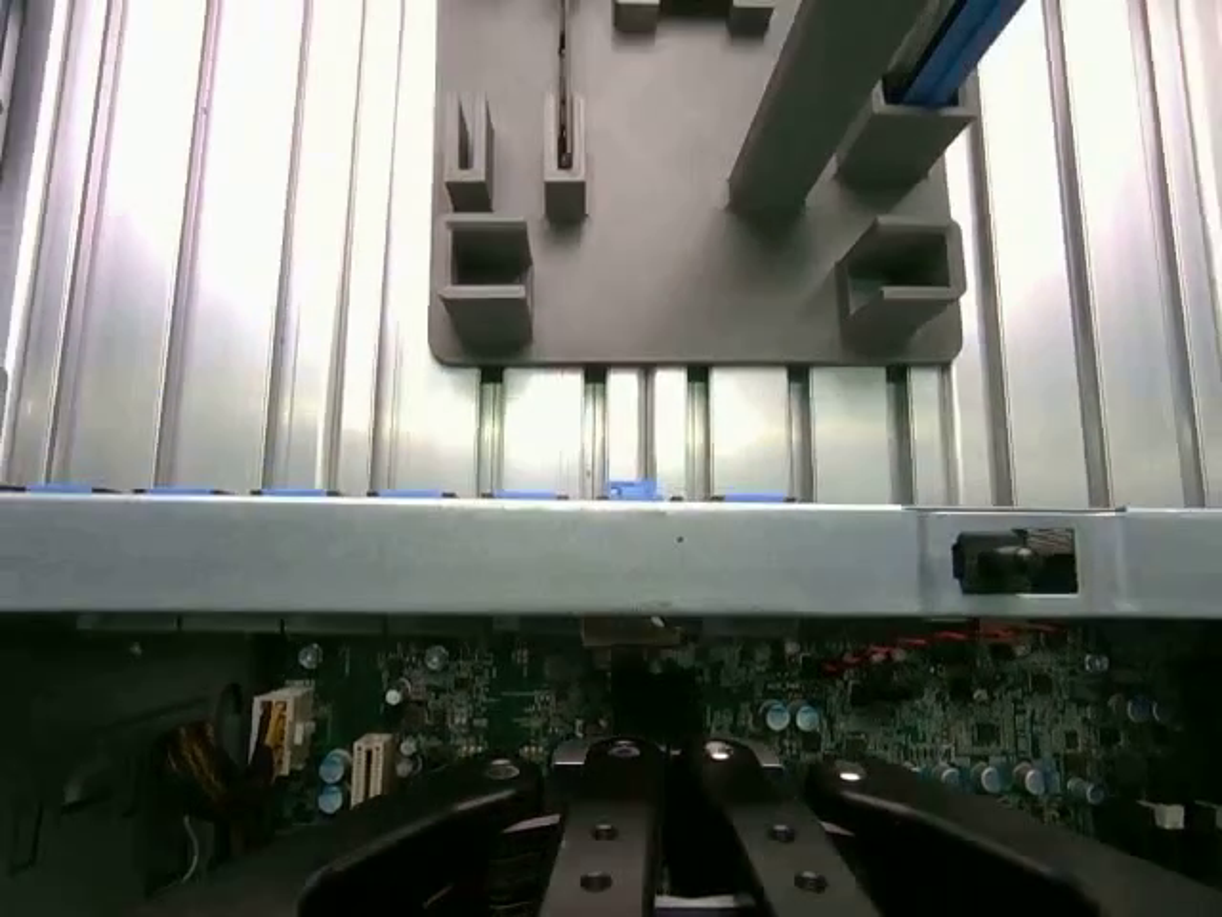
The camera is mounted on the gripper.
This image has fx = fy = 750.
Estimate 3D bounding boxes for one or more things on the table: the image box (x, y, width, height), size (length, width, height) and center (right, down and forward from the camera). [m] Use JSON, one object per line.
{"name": "gray plastic tool holder", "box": [437, 214, 96, 139], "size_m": [0.035, 0.029, 0.043], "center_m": [-0.044, -0.061, 0.274]}
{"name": "gray plastic tool holder", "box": [544, 94, 42, 130], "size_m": [0.039, 0.015, 0.031], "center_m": [-0.018, -0.114, 0.292]}
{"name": "gray plastic tool holder", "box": [834, 216, 132, 136], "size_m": [0.035, 0.033, 0.046], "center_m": [0.104, -0.062, 0.280]}

